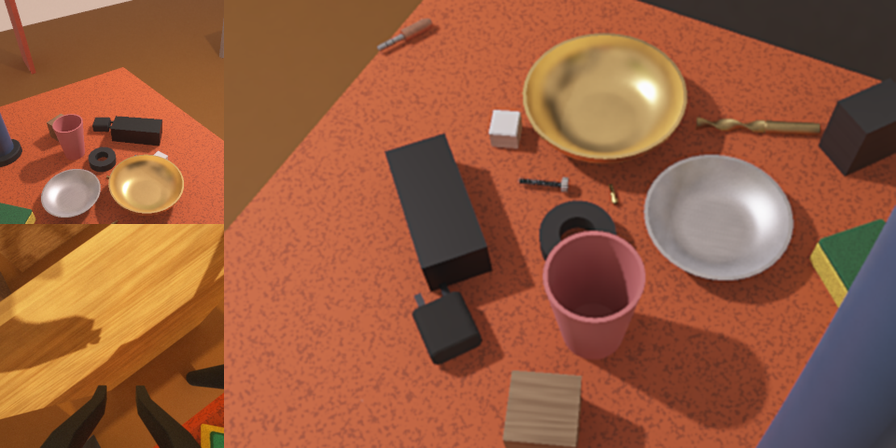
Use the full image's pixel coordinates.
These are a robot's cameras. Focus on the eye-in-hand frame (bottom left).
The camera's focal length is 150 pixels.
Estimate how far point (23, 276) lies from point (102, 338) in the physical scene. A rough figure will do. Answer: It comes to 64 inches.
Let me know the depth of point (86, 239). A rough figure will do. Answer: Around 57 inches.
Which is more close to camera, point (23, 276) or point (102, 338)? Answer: Point (102, 338) sits closer.
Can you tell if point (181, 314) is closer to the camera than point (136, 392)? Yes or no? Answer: No
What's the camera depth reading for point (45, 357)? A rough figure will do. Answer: It's 7 inches away.
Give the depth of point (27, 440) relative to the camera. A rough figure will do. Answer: I'd say 41 inches.
